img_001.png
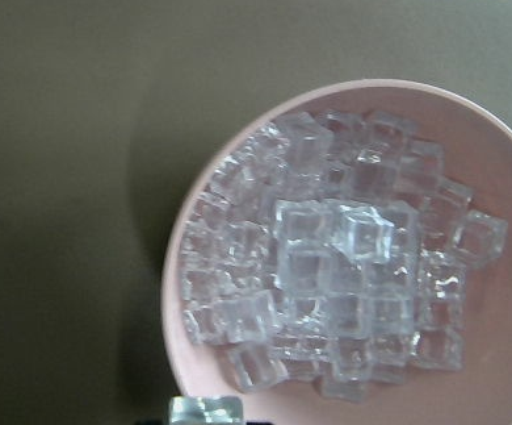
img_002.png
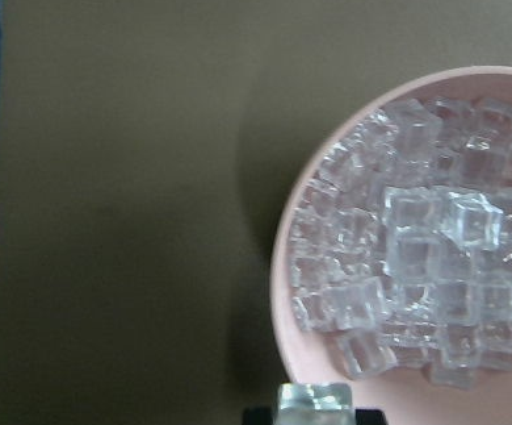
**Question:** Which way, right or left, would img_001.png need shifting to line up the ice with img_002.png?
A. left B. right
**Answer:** B

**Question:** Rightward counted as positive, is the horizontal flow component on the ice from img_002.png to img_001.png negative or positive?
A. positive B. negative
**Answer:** B

